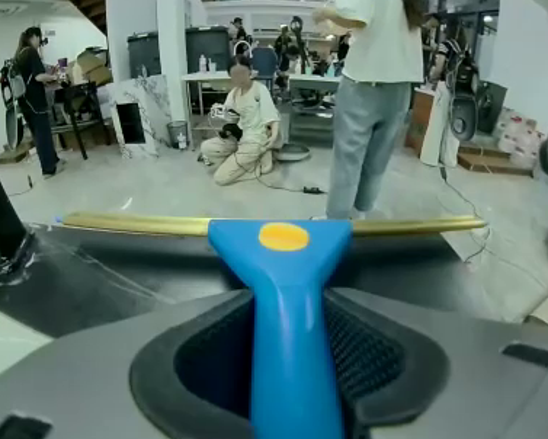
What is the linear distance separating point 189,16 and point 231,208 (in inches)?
161.57

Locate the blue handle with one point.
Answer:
(284, 259)

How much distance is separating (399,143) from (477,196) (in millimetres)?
1251

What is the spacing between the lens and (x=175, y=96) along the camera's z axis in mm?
1998

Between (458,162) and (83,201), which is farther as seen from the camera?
(458,162)

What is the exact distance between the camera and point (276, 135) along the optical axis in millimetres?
1638

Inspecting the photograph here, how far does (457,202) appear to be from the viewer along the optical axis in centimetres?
148.1

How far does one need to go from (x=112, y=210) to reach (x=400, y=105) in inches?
73.13

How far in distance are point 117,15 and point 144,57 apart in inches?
26.12

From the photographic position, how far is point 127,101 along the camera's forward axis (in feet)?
5.409

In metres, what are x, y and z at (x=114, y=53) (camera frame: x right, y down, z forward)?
(-1.915, -1.850, 1.782)

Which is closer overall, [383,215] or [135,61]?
[383,215]

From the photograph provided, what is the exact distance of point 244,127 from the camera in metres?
1.576

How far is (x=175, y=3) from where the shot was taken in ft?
4.601

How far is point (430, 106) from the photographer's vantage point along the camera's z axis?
182.8cm

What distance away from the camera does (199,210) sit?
4.707ft

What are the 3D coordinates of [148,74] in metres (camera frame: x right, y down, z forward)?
(-1.497, -1.634, 2.029)

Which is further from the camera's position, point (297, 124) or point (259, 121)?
point (297, 124)
